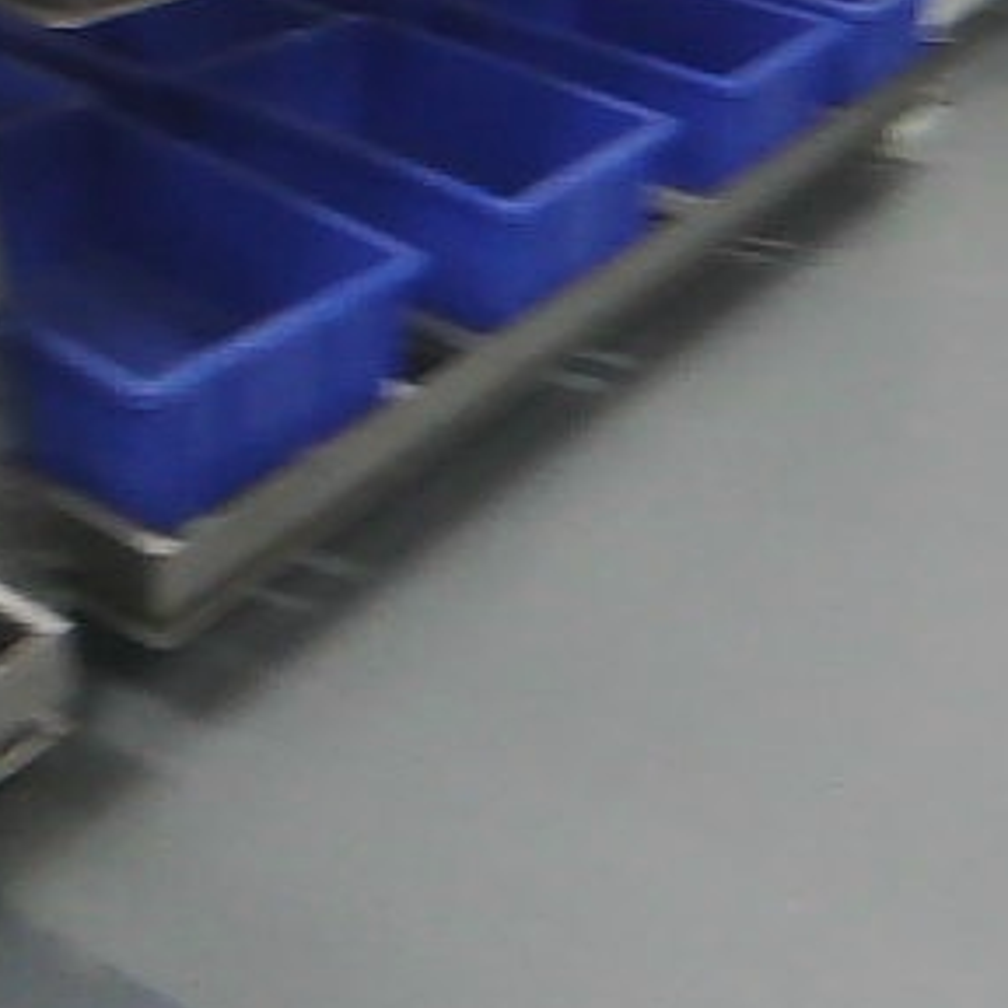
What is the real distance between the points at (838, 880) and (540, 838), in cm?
25.1
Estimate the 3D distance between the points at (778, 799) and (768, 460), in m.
0.633
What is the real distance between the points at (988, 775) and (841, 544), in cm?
39.9
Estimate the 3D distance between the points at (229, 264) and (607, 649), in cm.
56.6
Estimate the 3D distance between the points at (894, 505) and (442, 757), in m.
0.628
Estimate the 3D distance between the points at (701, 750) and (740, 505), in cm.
44.6
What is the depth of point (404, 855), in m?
1.430
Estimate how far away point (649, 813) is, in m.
1.464
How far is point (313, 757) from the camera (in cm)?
154.8
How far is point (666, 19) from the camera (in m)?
2.612
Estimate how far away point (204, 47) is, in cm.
238.5
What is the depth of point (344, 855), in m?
1.429
